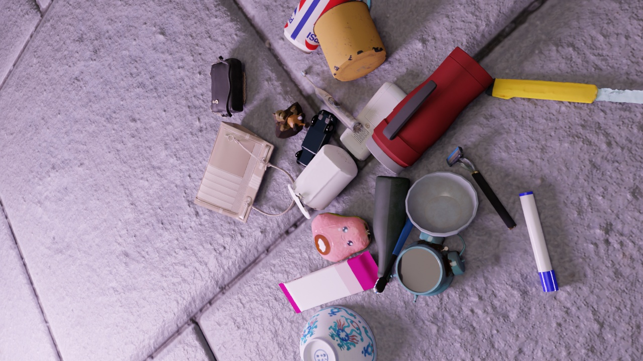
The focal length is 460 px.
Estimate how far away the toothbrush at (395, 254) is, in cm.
71.8
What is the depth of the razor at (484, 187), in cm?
69.8
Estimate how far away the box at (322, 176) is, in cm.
80.6
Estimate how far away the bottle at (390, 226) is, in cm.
75.5
